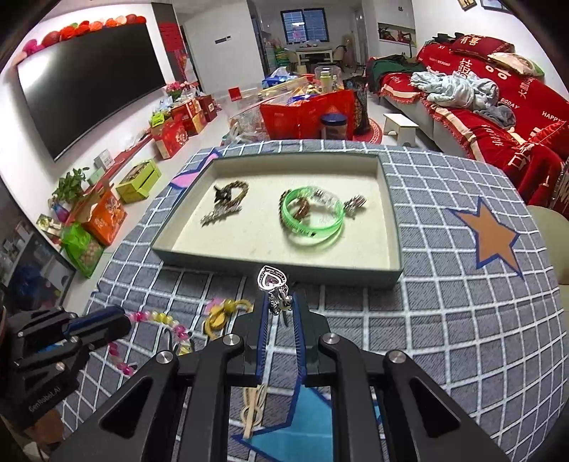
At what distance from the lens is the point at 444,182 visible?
285 millimetres

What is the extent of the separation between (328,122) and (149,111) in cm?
255.1

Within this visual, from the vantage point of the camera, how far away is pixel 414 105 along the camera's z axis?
3.900ft

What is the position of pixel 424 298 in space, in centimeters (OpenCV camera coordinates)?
(15.0, 5.7, 18.3)

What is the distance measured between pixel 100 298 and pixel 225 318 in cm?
23.1

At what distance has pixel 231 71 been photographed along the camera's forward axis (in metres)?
3.41

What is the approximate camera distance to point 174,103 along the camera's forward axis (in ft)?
6.60

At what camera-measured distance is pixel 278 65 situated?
4.29 meters

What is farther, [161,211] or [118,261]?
[161,211]

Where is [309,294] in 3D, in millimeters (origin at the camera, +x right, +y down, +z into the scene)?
(31, 52, 214)

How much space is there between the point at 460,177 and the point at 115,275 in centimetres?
62.6

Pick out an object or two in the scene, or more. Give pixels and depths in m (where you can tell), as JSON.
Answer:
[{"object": "silver heart pendant", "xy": [272, 279], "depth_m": 0.141}, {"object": "bead bracelet", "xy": [160, 318]}, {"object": "green bangle", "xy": [313, 217]}]

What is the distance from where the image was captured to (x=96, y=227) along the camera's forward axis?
3.624 feet

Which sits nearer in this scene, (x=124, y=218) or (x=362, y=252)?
(x=362, y=252)

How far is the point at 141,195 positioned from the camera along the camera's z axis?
1.48 m

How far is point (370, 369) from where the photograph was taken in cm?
6.5

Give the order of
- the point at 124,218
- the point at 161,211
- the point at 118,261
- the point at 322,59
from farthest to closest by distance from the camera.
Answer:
the point at 322,59 → the point at 124,218 → the point at 161,211 → the point at 118,261

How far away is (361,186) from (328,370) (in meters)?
0.29
